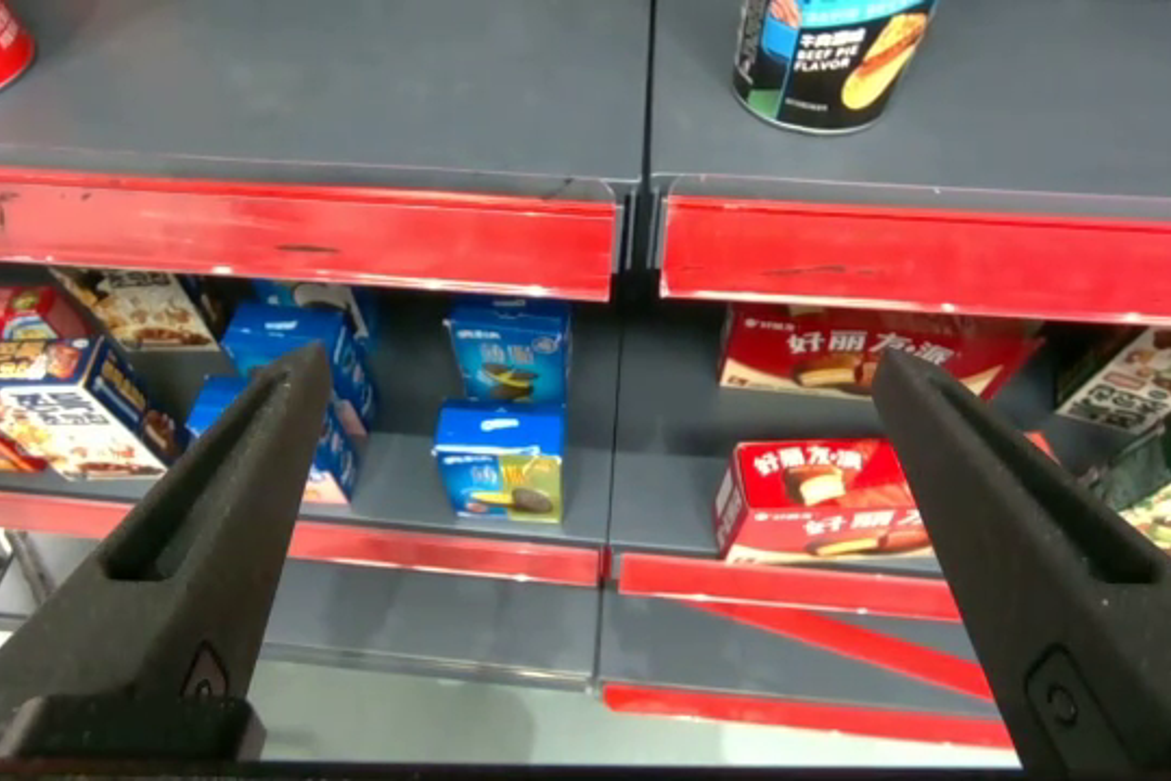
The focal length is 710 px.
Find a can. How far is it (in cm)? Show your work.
Location: (827, 50)
Endpoints: (736, 67), (905, 67)
Apparent span = 905 - 736 = 169 px
Actual span ≈ 6.3 cm
Distance from the camera = focal length * actual span / apparent span = 710 * 6.3 / 169 = 26.5 cm
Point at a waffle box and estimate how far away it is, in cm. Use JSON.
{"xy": [55, 391], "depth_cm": 56.1}
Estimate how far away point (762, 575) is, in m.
0.64
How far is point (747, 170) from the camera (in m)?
0.28
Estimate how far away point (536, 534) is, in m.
0.66
